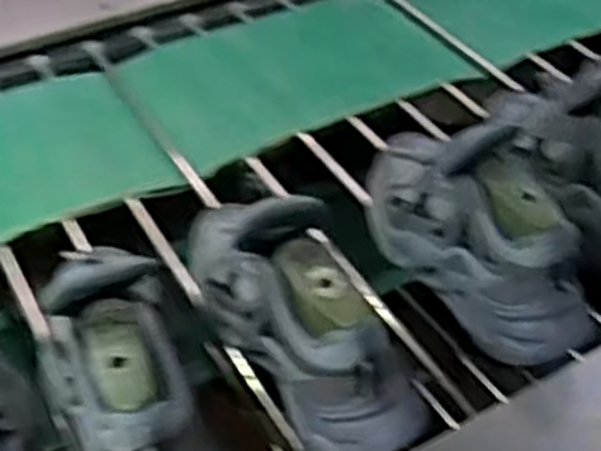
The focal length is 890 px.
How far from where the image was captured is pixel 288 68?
1.203 metres

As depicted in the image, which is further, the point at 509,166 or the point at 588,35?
the point at 588,35

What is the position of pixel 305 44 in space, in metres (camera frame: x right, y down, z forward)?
(0.009, -0.245, 1.256)

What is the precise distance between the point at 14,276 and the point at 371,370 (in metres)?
0.442

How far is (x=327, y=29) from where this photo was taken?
1.282 metres

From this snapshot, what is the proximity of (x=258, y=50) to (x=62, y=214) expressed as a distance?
0.393 m

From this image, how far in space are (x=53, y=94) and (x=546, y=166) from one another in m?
0.619

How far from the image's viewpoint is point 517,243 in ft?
2.426

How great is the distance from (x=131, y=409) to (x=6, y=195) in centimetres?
48.6

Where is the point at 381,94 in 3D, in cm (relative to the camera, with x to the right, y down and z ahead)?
(10.3, -16.3, 113.2)

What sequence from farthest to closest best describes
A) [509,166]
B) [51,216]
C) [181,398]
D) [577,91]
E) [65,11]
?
[65,11], [51,216], [577,91], [509,166], [181,398]

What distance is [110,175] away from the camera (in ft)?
3.353

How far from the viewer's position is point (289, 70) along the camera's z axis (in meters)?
1.198

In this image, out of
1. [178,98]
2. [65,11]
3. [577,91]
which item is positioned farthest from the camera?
[65,11]

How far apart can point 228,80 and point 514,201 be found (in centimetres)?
54.6

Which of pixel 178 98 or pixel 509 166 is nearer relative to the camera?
pixel 509 166

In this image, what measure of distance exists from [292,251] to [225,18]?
2.258ft

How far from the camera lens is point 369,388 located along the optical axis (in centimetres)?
65.9

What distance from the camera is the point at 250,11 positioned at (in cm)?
132.1

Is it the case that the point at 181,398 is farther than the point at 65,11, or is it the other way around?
the point at 65,11

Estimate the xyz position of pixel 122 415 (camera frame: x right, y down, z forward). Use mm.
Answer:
(-117, 127, 608)

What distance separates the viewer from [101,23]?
129.0cm

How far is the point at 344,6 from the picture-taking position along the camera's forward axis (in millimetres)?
1331
